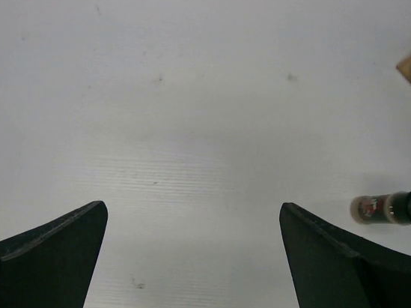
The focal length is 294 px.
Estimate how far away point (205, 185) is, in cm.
39.5
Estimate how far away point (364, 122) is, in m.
0.439
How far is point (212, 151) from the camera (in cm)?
40.4
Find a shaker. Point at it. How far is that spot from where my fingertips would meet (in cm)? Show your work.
Where the fingertips would meet: at (193, 207), depth ≈ 14.9 cm
Shaker: at (394, 207), depth ≈ 33.2 cm
Ahead = object depth - fingertip depth = 33.2 - 14.9 = 18.3 cm
Right of the fingertips ≈ 22.4 cm
Down from the fingertips ≈ 2.1 cm
Distance = √(ahead² + right² + down²) = √(18.3² + 22.4² + 2.1²) = 29.0 cm
